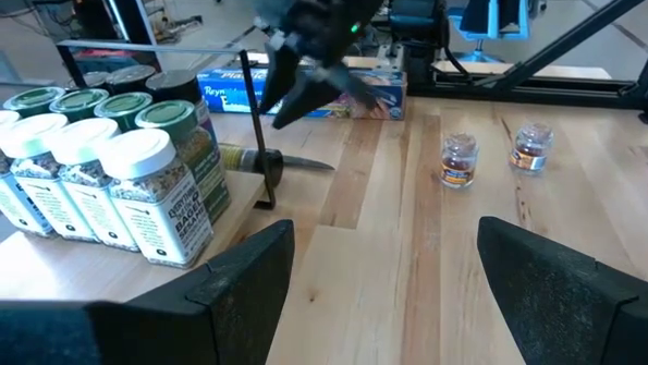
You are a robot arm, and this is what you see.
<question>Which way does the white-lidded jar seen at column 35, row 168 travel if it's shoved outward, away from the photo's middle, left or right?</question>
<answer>left</answer>
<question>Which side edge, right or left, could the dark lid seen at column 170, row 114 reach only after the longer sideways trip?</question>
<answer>right</answer>
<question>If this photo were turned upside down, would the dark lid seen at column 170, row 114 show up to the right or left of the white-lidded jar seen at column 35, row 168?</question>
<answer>left</answer>
